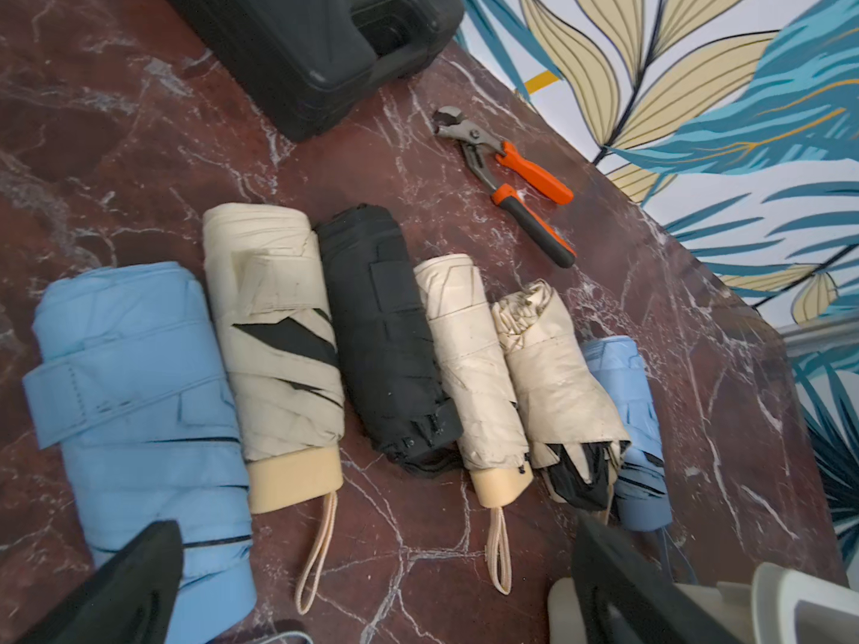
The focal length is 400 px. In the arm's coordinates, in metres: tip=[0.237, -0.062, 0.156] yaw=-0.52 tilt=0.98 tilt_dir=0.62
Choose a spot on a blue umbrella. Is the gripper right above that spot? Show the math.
Blue umbrella: at (139, 385)
Spot straight below the gripper: (238, 510)
Error right in the picture ≈ -0.051 m
Error up in the picture ≈ 0.048 m
Picture right, in the arm's axes = (cos(yaw), sin(yaw)) = (cos(-0.52), sin(-0.52)) = (0.868, -0.497)
Picture up, in the arm's axes = (-sin(yaw), cos(yaw)) = (0.497, 0.868)
Move = error right × picture right + error up × picture up = -0.051 × (0.868, -0.497) + 0.048 × (0.497, 0.868) = (-0.020, 0.067) m
Goal = tip + move = (0.237, -0.062) + (-0.020, 0.067) = (0.217, 0.005) m
Distance to move = √((-0.020)² + 0.067²) = 0.070 m
Lined up (within 0.02 m)? 0.070 ≥ 0.02, so no
